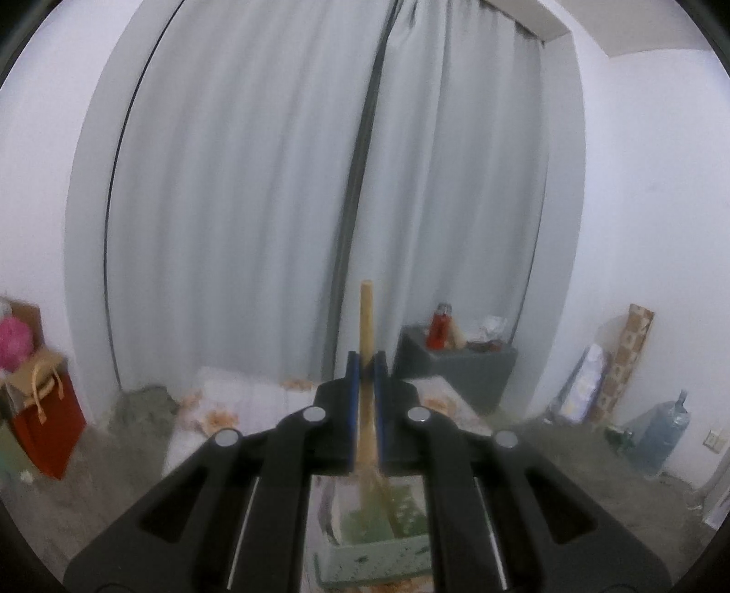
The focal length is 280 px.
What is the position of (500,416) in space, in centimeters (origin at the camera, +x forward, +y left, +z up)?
(136.7, -76.4, -68.8)

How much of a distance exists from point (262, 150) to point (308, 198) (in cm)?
26.0

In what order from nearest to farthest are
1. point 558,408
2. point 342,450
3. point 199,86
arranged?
point 342,450 → point 199,86 → point 558,408

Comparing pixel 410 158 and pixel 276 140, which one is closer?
pixel 276 140

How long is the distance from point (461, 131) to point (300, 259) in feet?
3.166

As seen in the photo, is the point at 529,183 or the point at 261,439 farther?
the point at 529,183

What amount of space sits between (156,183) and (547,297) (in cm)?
186.1

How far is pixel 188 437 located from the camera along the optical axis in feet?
1.217

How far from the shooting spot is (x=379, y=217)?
3.225ft

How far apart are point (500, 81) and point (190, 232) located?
1689 mm

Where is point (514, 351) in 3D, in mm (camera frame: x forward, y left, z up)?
(1282, -765, -283)

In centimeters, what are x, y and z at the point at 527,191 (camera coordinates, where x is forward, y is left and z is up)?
(131.9, -91.2, 58.6)

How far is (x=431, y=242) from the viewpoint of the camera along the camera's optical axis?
1.278 meters

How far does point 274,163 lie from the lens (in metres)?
0.908

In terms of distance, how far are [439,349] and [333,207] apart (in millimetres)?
734

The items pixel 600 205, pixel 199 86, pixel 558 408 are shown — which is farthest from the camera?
pixel 558 408

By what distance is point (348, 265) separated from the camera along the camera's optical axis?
1.046 meters

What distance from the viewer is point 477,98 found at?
1081mm

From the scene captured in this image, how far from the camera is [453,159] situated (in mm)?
1169

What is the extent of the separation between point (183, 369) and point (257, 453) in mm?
1245

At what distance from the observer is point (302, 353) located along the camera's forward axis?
3.712 feet

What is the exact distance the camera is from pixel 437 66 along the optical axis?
90.3 cm

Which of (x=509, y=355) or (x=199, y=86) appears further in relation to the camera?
(x=509, y=355)
